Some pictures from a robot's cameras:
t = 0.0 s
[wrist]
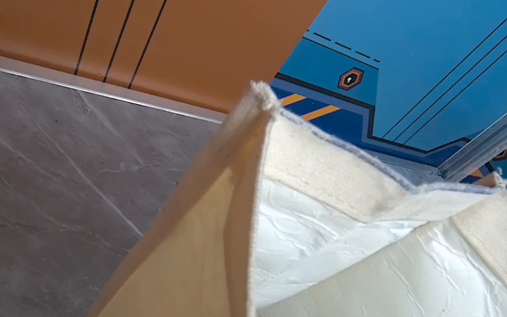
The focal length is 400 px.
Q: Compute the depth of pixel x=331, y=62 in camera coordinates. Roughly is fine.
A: 67 centimetres.
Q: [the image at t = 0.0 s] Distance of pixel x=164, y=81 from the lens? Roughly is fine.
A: 57 centimetres.
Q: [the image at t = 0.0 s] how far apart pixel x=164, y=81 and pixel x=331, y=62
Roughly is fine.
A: 28 centimetres.
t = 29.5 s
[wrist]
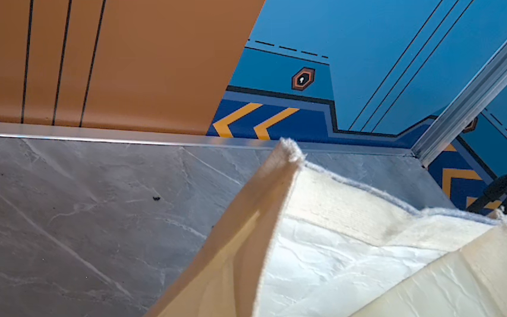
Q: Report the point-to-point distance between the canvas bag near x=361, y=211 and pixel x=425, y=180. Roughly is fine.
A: 83 centimetres.
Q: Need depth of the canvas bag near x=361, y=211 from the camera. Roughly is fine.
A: 18 centimetres.
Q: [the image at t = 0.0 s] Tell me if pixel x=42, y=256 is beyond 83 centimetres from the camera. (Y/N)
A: N.
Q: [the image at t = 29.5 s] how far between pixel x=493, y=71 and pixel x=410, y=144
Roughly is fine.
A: 23 centimetres.
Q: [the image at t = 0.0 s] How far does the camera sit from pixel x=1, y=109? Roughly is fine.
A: 41 centimetres.
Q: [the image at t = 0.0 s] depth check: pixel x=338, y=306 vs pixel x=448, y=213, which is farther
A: Pixel x=338, y=306.
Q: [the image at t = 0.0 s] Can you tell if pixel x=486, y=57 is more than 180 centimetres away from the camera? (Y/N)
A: N.
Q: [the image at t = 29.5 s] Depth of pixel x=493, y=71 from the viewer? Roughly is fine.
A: 91 centimetres.
